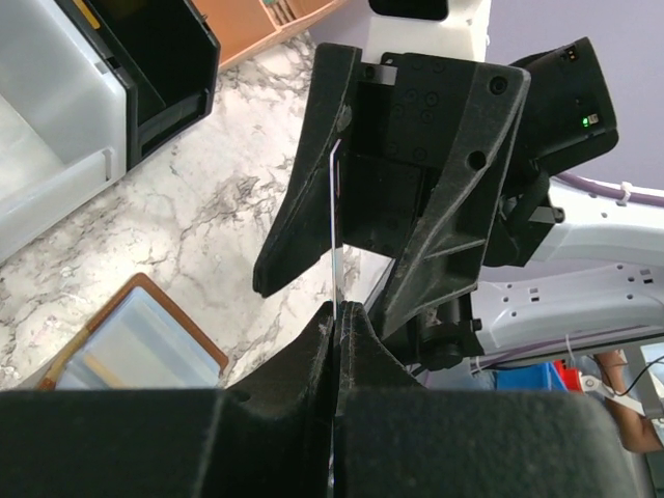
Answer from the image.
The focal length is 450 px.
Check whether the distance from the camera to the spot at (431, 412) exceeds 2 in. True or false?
false

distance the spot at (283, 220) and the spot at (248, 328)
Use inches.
9.7 in

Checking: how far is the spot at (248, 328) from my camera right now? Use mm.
I'd estimate 415 mm.

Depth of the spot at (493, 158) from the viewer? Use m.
0.180 m or so.

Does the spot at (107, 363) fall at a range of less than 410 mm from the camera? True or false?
true

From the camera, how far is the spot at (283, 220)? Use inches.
It's about 7.5 in away.

